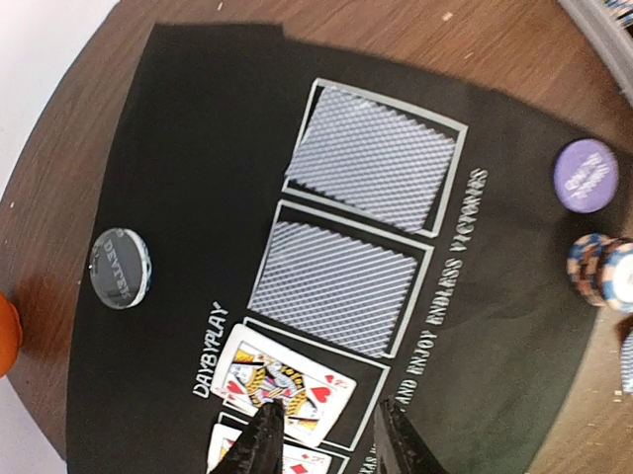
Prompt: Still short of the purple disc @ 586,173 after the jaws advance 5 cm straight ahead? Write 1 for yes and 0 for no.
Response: 1

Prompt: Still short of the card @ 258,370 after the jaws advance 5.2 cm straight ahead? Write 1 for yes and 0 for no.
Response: 1

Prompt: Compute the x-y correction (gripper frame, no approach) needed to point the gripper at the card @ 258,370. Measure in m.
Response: Left: 0.046 m and down: 0.071 m.

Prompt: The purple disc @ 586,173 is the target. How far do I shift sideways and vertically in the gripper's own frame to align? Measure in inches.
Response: Right: 6.3 in and up: 2.4 in.

